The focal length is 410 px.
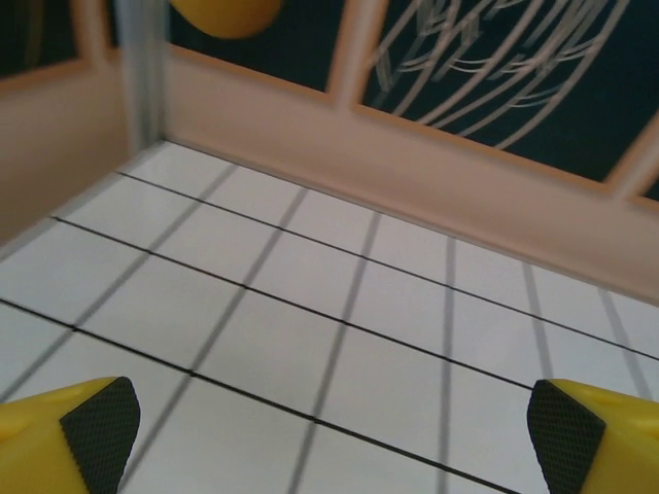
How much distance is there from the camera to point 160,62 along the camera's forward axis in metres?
0.51

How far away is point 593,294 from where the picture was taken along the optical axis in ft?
1.63

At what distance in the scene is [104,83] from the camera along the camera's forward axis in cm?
46.7

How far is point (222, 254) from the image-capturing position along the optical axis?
0.41m

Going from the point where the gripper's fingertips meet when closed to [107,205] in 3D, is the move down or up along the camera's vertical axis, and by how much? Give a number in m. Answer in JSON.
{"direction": "up", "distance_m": 0.081}

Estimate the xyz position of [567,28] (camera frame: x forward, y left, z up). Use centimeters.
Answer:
(40.1, -23.9, 22.0)

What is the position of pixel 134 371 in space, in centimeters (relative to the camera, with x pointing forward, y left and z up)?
(29.9, 14.3, -9.0)

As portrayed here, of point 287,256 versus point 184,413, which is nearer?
point 184,413

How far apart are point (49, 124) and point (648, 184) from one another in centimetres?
65.5

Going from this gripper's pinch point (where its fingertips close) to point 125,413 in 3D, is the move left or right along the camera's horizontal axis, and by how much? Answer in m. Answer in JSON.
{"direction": "left", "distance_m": 0.046}

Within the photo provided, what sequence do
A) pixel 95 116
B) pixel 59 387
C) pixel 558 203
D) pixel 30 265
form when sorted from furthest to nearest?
1. pixel 558 203
2. pixel 95 116
3. pixel 30 265
4. pixel 59 387

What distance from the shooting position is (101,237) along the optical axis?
393mm

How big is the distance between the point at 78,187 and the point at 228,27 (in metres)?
0.26

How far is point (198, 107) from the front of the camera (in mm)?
546

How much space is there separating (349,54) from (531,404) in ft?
1.49

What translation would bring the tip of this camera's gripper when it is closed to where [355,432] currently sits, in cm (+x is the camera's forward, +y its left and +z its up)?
(20.6, -1.9, -10.2)

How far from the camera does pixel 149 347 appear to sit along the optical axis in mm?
316

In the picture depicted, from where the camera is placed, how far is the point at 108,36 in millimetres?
454

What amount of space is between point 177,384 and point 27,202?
256mm

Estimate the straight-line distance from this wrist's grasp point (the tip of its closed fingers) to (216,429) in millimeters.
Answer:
222

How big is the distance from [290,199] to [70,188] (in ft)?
0.81

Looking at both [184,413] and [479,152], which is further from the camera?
[479,152]

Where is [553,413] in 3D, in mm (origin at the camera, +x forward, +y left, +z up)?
(83, -47, -34)

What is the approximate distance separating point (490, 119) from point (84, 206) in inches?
17.91

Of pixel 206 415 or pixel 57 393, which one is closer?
pixel 57 393

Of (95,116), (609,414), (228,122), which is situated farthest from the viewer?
(228,122)

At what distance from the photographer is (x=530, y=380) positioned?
0.37 m
